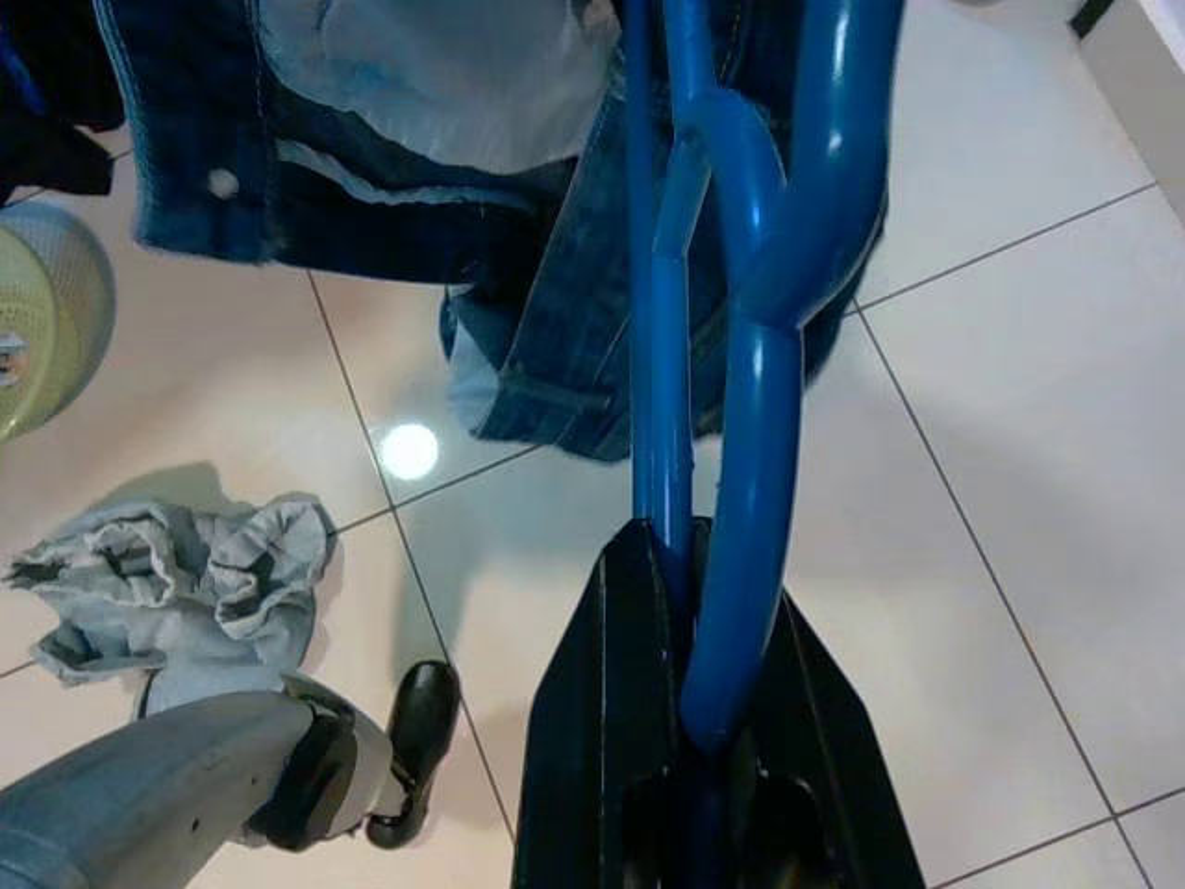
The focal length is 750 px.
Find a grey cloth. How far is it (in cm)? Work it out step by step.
Position in the image: (171, 591)
Edges: (59, 624), (322, 568)
Apparent size = √((322 − 59)² + (624 − 568)²) = 269 px
Real size ≈ 28.4 cm
Distance = focal length × real size ÷ apparent size = 750 × 28.4 ÷ 269 = 79.2 cm
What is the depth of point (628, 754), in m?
0.064
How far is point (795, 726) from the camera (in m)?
0.068
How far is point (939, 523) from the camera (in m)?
0.729
